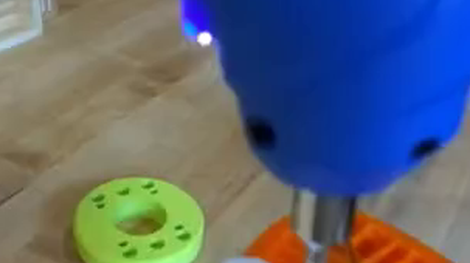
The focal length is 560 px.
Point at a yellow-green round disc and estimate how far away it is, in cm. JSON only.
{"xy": [140, 218], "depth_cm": 39.7}
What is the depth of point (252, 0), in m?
0.079
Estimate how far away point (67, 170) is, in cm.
44.6
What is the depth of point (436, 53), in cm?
7.6
